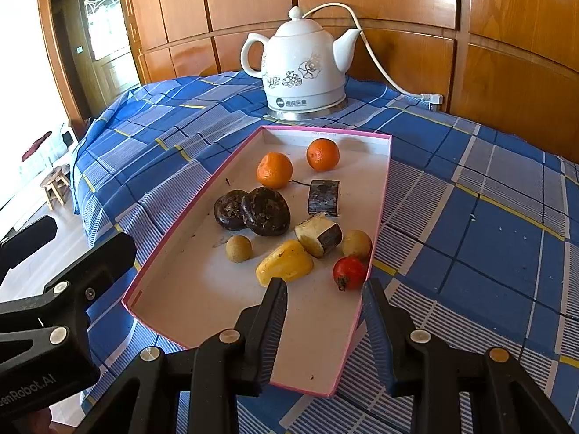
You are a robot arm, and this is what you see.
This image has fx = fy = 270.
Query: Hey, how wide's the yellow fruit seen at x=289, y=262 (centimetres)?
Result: I'd estimate 2.9 cm.
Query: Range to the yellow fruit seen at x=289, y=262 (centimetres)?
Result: Its depth is about 20.9 cm.
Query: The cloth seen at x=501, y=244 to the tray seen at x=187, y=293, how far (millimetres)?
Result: About 313 mm.
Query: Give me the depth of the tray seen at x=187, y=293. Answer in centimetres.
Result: Its depth is about 21.3 cm.
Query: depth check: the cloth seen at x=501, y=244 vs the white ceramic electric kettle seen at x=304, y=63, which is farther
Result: It's the white ceramic electric kettle.
